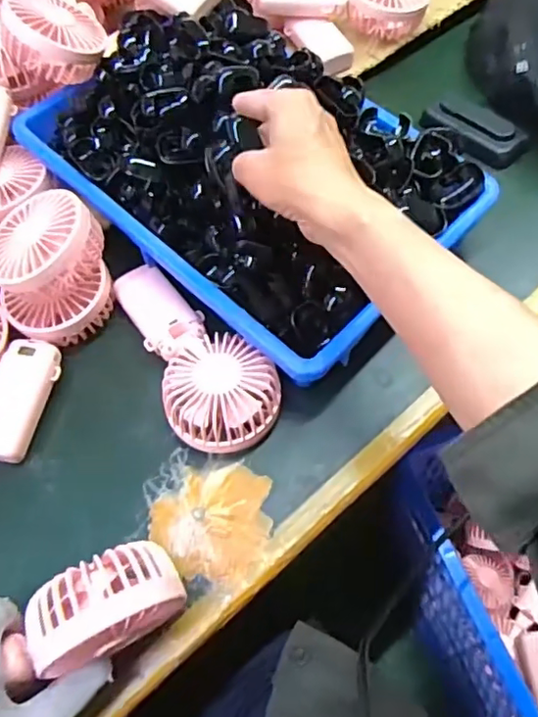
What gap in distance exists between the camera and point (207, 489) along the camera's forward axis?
0.442 m

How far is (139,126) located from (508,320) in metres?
0.345

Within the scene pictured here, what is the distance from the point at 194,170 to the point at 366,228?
0.215 metres

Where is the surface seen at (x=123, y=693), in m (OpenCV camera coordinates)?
(-0.089, 0.204, 0.381)

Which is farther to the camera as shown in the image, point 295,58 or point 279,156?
point 295,58

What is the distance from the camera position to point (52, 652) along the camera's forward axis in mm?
321

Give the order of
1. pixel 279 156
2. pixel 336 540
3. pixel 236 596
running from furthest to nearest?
1. pixel 336 540
2. pixel 236 596
3. pixel 279 156

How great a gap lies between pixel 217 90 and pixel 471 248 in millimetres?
297

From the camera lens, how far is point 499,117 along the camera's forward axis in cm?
56.8

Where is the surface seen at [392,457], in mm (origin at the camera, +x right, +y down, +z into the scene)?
(93, 73, 451)

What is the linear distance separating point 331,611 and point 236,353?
0.798 feet

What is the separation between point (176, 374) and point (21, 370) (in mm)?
124

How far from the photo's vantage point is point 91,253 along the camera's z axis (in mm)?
451

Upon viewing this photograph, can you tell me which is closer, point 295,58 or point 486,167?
point 295,58

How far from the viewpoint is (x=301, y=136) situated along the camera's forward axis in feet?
1.162

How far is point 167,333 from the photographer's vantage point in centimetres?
47.4

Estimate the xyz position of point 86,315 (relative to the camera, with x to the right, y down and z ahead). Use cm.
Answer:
(-14.9, -3.6, 48.5)

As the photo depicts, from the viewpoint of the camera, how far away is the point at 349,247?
0.333 meters

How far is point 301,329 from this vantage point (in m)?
0.464

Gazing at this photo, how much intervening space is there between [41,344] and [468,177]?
373mm

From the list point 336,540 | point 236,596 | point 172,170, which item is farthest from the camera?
point 336,540

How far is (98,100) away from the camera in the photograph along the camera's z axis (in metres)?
0.500

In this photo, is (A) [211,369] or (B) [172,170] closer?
(A) [211,369]
